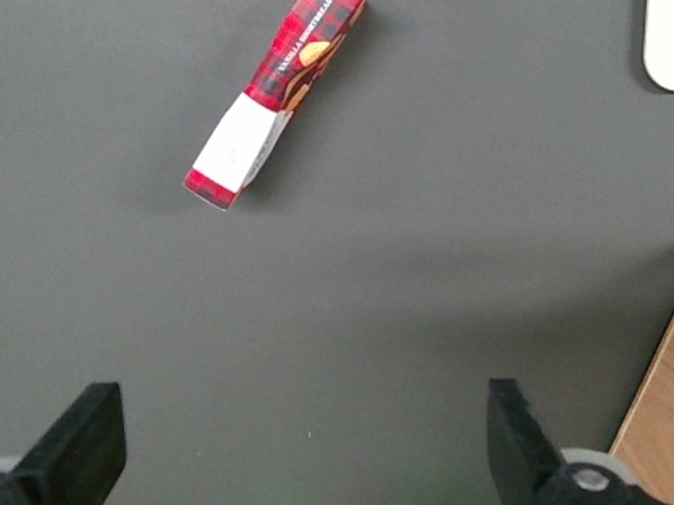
> Is the separation between the red cookie box at [277, 86] and the tool tip below 20 centimeters? True or false?
False.
